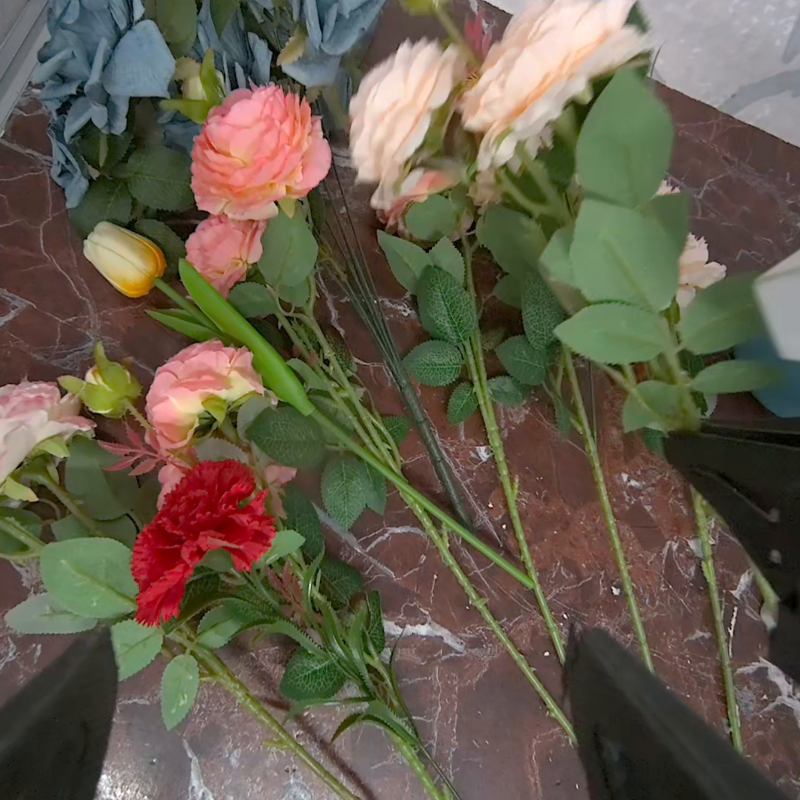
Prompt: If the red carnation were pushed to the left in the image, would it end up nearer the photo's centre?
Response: no

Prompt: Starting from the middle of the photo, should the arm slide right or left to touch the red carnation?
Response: left

